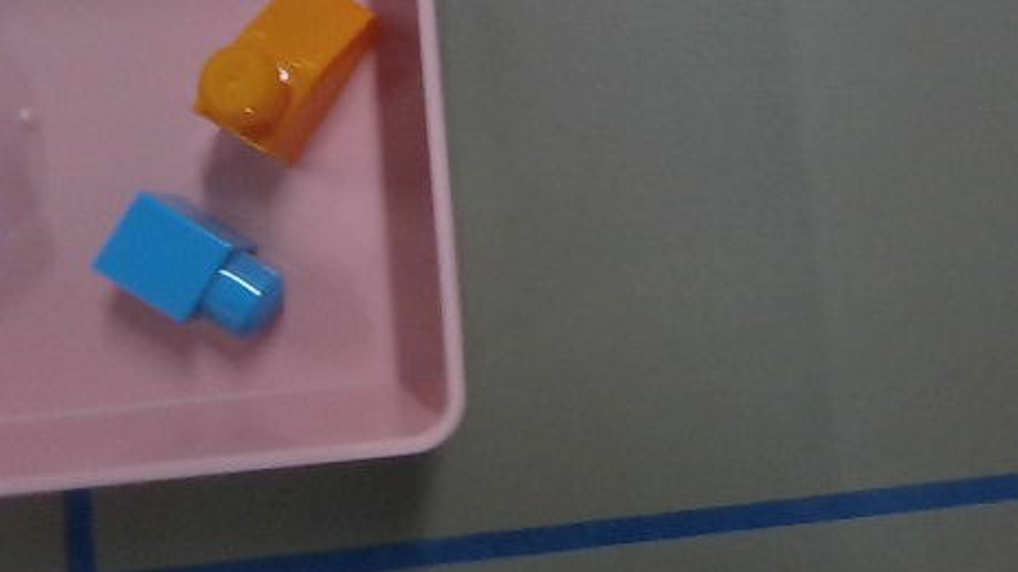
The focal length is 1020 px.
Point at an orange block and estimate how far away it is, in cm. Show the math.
Position in the image: (271, 86)
Edges: (240, 34), (335, 94)
Size in pixels = √((335 − 240)² + (94 − 34)²) = 112 px
Real size ≈ 3.8 cm
Depth = focal length × real size ÷ size in pixels = 1020 × 3.8 ÷ 112 = 34.6 cm
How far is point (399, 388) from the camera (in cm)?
37.4
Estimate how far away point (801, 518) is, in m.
0.378
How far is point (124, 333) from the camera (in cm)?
37.5
